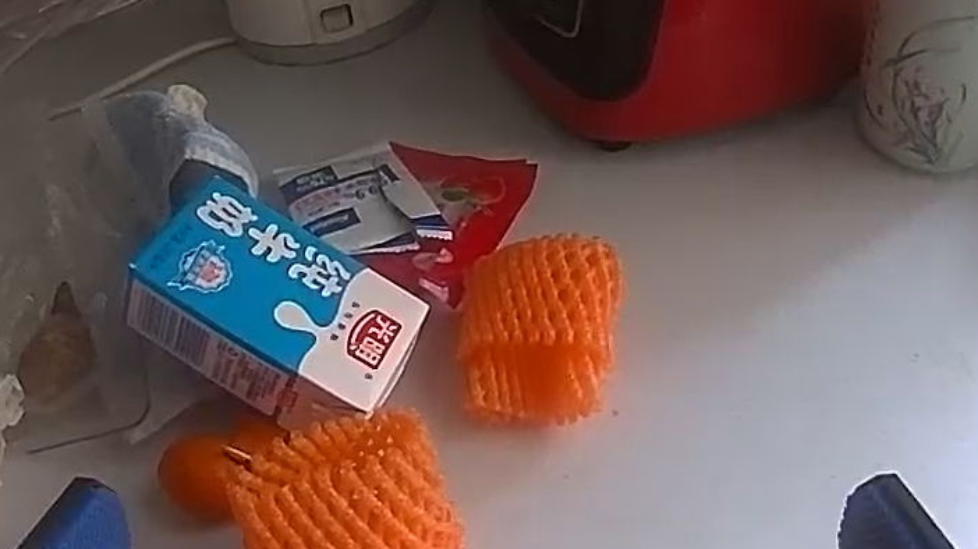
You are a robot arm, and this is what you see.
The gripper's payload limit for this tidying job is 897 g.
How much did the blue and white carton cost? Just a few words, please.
Can't tell from the photo.
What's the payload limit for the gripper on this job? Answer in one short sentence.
The payload limit is 897 g.
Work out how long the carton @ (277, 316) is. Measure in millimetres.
112
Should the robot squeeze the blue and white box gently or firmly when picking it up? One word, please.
Gently
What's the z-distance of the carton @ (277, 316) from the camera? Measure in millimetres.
314
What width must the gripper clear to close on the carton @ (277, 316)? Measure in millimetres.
73
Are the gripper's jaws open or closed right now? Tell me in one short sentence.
The gripper is open, with its two blue jaws far apart.
